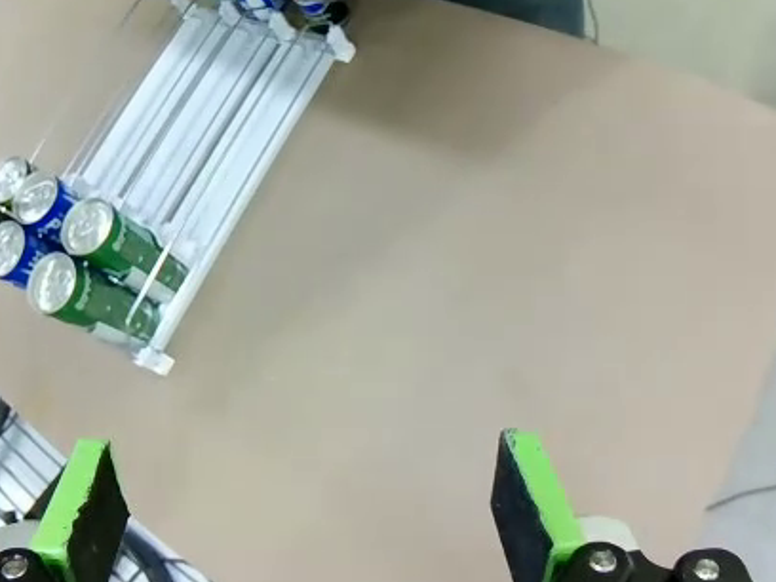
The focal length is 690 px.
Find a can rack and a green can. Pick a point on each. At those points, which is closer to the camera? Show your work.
Can rack: pixel (179, 153), depth ~ 71.7 cm
Green can: pixel (69, 290), depth ~ 52.7 cm
Comparison: 52.7 < 71.7
Answer: green can
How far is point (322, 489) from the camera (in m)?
0.544
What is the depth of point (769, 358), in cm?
46.0
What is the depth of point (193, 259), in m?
0.661
